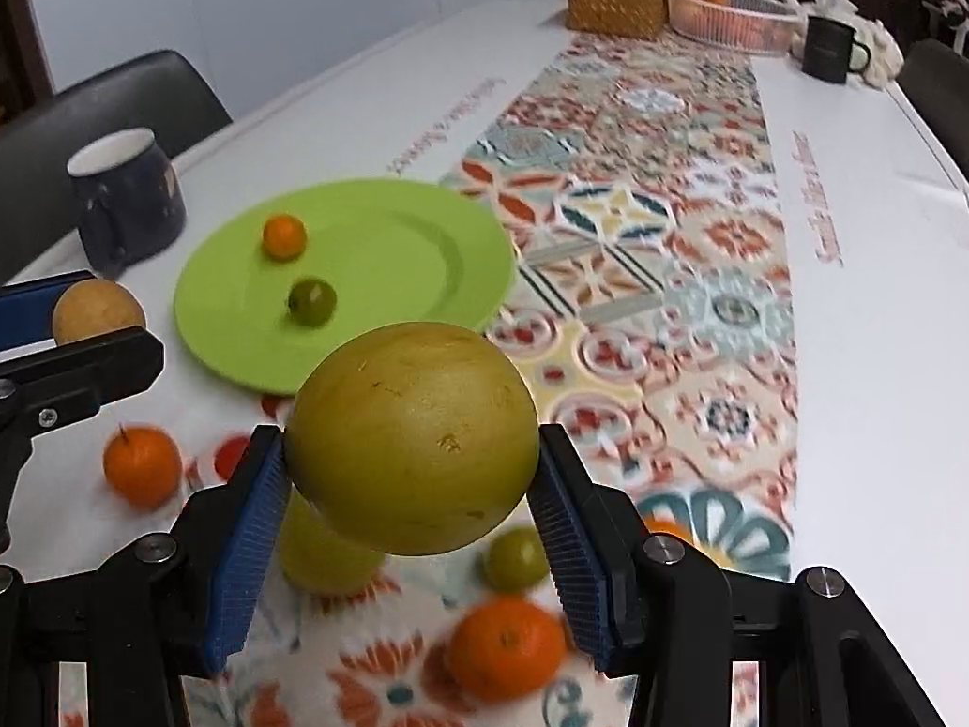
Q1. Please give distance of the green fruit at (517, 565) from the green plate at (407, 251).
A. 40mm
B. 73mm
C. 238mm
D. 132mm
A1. C

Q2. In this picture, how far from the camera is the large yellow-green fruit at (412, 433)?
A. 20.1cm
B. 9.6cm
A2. B

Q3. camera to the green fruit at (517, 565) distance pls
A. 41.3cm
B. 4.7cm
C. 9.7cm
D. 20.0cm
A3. D

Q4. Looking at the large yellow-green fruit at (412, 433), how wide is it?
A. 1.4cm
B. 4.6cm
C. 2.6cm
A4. B

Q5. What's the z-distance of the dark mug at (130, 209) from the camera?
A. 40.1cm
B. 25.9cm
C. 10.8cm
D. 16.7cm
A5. A

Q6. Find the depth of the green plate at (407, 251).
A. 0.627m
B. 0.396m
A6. B

